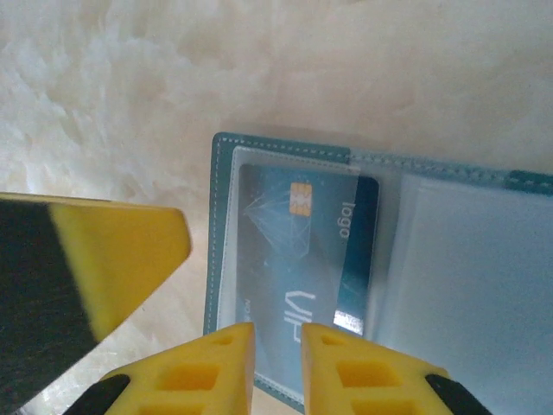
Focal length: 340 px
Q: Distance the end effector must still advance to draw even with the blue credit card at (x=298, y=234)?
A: Approx. 3.5 centimetres
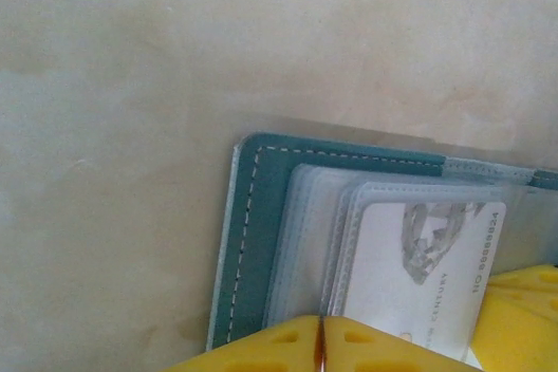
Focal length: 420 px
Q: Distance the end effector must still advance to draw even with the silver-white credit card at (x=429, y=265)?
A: Approx. 1.5 centimetres
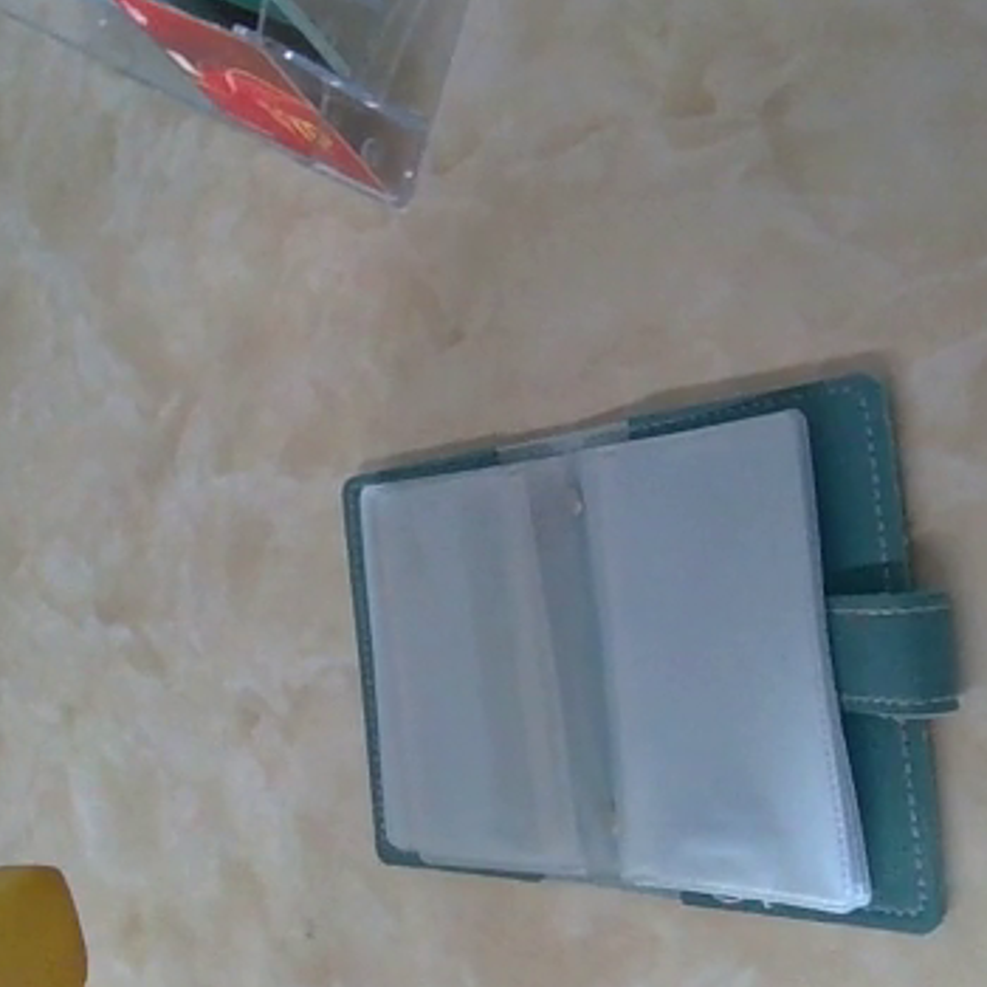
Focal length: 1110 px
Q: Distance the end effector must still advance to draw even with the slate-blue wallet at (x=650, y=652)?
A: Approx. 12.6 centimetres
